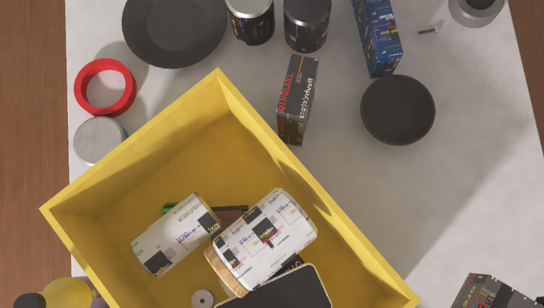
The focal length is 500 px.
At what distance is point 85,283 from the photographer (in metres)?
0.684

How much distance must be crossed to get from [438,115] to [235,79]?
0.347 m

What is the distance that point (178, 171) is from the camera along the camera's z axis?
32.60 inches

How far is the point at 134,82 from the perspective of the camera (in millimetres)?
855

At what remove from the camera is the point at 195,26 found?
0.881 meters

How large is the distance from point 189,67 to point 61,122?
1.013 metres

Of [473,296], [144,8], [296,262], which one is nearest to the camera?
[473,296]

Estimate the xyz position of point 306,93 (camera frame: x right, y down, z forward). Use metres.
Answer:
(0.046, -0.081, 0.669)

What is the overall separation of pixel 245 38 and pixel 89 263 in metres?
0.433

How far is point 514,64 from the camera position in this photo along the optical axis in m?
0.848

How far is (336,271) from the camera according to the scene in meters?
0.785

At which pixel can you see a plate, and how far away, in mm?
(174, 30), 881 mm

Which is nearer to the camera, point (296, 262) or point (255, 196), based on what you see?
point (296, 262)

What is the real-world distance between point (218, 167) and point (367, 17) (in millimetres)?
339

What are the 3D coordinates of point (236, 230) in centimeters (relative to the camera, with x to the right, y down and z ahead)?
(-4.5, 9.7, 64.2)

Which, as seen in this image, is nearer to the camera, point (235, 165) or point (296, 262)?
point (296, 262)

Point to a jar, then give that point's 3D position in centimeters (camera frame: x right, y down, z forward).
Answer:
(260,242), at (-1.4, 11.0, 62.6)

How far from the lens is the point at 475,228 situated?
793 mm

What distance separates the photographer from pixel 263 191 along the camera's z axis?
2.676ft

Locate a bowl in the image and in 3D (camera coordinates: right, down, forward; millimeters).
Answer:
[398, 110], at (210, -73, 835)

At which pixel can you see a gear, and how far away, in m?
[203,295], 0.768 m
